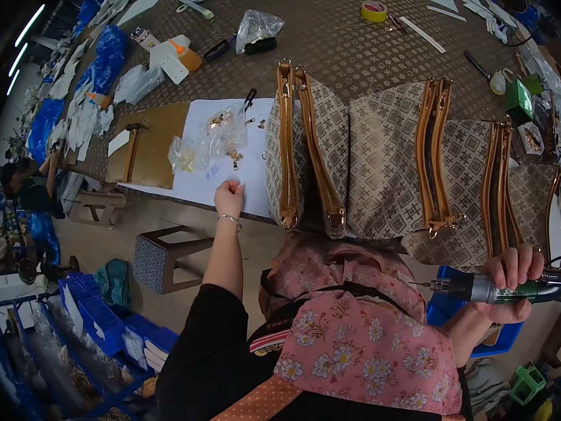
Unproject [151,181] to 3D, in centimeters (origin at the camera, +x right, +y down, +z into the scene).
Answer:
(-45.5, -10.2, 66.0)

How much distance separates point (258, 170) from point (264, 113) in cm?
17.3

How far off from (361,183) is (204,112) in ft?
1.70

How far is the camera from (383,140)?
41.7 cm

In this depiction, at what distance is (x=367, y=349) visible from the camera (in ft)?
0.54

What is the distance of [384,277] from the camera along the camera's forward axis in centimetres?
32.8

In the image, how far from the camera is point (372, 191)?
427 millimetres

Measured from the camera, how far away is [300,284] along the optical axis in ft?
1.24

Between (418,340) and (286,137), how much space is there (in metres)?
0.37

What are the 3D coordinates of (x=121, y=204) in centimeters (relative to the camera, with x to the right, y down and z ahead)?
(-151.5, -6.2, 164.2)

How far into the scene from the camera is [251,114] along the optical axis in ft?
1.92

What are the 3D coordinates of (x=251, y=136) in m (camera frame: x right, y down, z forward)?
(-0.081, -0.207, 0.575)

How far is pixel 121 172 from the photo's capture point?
682 millimetres

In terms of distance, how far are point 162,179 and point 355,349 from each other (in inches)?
27.95

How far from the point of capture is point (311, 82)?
35.3 cm

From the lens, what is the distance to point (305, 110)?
1.209ft
